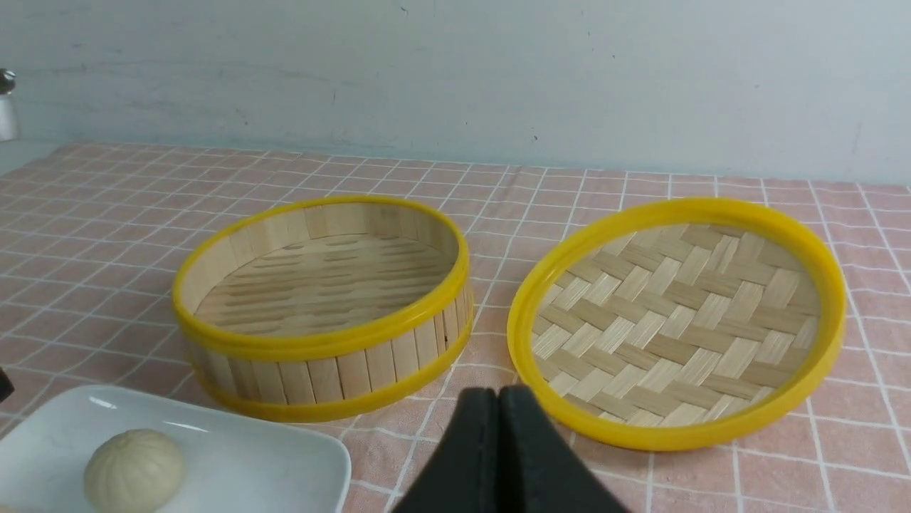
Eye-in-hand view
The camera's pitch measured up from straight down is 60 deg.
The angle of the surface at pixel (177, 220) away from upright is 90 deg.
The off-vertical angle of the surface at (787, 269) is 55 deg.
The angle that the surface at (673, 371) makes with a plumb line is 75 deg.
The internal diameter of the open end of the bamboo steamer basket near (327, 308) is 0.212 m.
